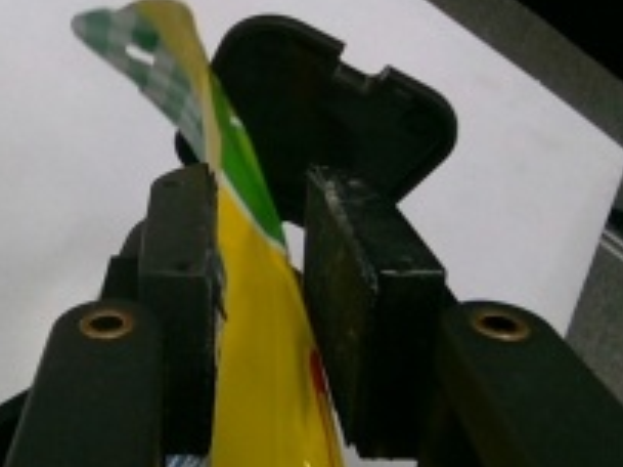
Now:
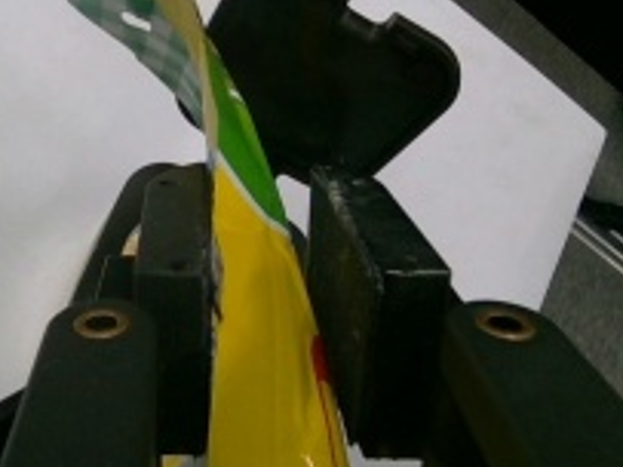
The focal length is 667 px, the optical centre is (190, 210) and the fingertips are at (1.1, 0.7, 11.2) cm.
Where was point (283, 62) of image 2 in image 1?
[279, 114]
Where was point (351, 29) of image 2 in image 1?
[343, 81]
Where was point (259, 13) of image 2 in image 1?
[252, 68]
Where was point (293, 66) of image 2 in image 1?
[288, 117]
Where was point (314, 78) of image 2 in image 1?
[310, 129]
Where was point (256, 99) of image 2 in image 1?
[255, 130]
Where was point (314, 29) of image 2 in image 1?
[307, 81]
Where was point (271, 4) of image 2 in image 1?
[264, 60]
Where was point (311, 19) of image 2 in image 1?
[304, 73]
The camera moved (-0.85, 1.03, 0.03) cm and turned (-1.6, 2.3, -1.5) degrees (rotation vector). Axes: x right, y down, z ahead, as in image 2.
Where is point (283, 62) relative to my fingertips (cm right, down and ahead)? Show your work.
Same point in image 1: (279, 114)
Lens distortion: small
With the camera's turn undone = (279, 114) rotated by (1.6, -2.3, 1.5) degrees = (255, 97)
Disparity in y = 97 - 62 = 35 px
Pixels from centre = 97 - 210 = -113 px
Depth = (focal length · move down - pixels from centre · move ahead) / disparity = (667 · 1.03 - (-113) · 0.03) / 35 = (687.01 - (-3.39)) / 35 = 690.4 / 35 = 19.7 cm
Right of the camera = (x - centre x) · depth / focal length = (283 - 190) · 19.7 / 667 = 2.7 cm
Down from the camera = (y - centre y) · depth / focal length = (62 - 210) · 19.7 / 667 = -4.4 cm
Offset = (right, down, depth) - fingertips = (2.7, -4.4, 19.7) - (1.1, 0.7, 11.2) = (1.6, -5.1, 8.5) cm
Between the fingers? no
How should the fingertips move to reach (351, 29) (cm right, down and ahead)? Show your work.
Same point in image 1: (343, 81)
Lens distortion: small
With the camera's turn undone = (343, 81) rotated by (1.6, -2.3, 1.5) degrees = (319, 66)
Disparity in y = 66 - 29 = 37 px
Pixels from centre = 66 - 210 = -144 px
Depth = (focal length · move down - pixels from centre · move ahead) / disparity = (667 · 1.03 - (-144) · 0.03) / 37 = (687.01 - (-4.32)) / 37 = 691.33 / 37 = 18.7 cm
Right of the camera = (x - centre x) · depth / focal length = (351 - 190) · 18.7 / 667 = 4.5 cm
Down from the camera = (y - centre y) · depth / focal length = (29 - 210) · 18.7 / 667 = -5.1 cm
Offset = (right, down, depth) - fingertips = (4.5, -5.1, 18.7) - (1.1, 0.7, 11.2) = (3.4, -5.8, 7.5) cm
Between the fingers? no
